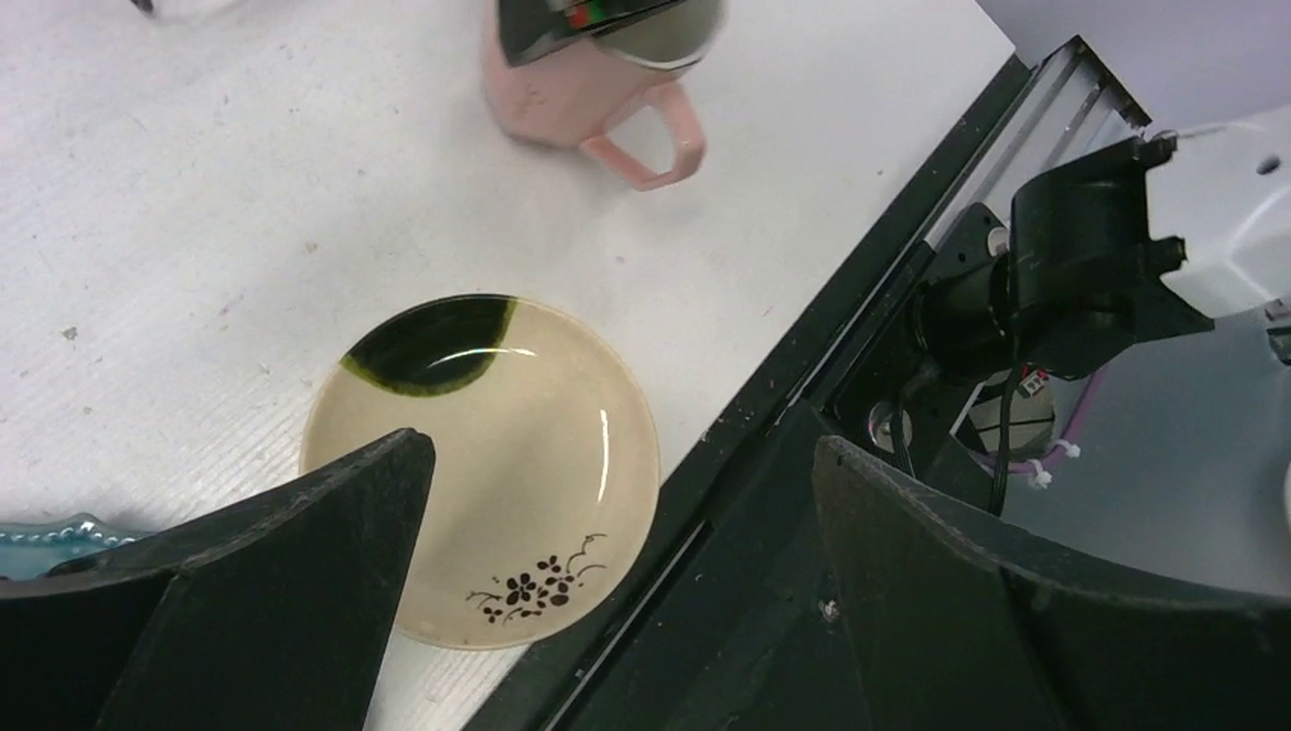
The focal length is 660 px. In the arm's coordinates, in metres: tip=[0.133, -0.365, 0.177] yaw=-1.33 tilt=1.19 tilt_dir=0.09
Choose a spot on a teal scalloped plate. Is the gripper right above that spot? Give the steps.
Teal scalloped plate: pixel (46, 544)
Spot straight below the gripper: (501, 502)
Offset right in the picture ≈ -0.155 m
Offset up in the picture ≈ -0.023 m
Picture right, in the arm's axes = (cos(yaw), sin(yaw)) = (cos(-1.33), sin(-1.33)) = (0.238, -0.971)
Picture up, in the arm's axes = (-sin(yaw), cos(yaw)) = (0.971, 0.238)
Move = offset right × picture right + offset up × picture up = -0.155 × (0.238, -0.971) + (-0.023) × (0.971, 0.238) = (-0.059, 0.145) m
Target = tip + move = (0.133, -0.365) + (-0.059, 0.145) = (0.074, -0.220) m
Length of the move = √((-0.059)² + 0.145²) = 0.157 m
Lined up (within 0.02 m)? 0.157 ≥ 0.02, so no
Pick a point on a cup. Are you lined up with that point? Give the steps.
Cup: pixel (562, 98)
Spot straight below the gripper: (501, 502)
Offset right in the picture ≈ 0.005 m
Offset up in the picture ≈ 0.171 m
Picture right, in the arm's axes = (cos(yaw), sin(yaw)) = (cos(-1.33), sin(-1.33)) = (0.238, -0.971)
Picture up, in the arm's axes = (-sin(yaw), cos(yaw)) = (0.971, 0.238)
Move = offset right × picture right + offset up × picture up = 0.005 × (0.238, -0.971) + 0.171 × (0.971, 0.238) = (0.167, 0.036) m
Target = tip + move = (0.133, -0.365) + (0.167, 0.036) = (0.300, -0.329) m
Length of the move = √(0.167² + 0.036²) = 0.171 m
Lined up (within 0.02 m)? 0.171 ≥ 0.02, so no
